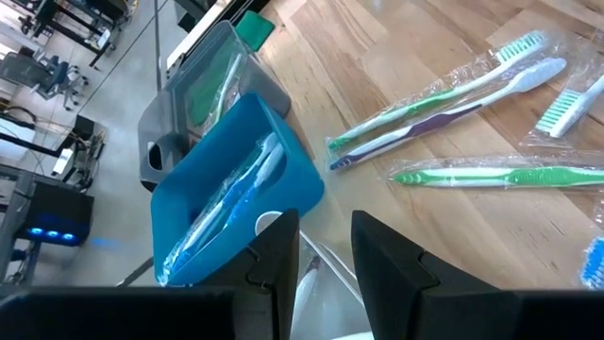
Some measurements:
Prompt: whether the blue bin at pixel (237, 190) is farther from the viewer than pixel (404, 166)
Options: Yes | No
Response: Yes

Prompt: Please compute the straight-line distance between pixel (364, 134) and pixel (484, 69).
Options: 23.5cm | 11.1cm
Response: 11.1cm

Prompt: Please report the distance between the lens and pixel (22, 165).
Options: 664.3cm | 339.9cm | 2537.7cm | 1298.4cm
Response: 339.9cm

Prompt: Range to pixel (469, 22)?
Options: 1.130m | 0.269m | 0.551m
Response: 0.269m

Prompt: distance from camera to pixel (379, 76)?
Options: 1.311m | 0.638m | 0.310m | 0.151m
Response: 0.310m

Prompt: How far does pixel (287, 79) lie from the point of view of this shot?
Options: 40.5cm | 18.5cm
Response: 40.5cm

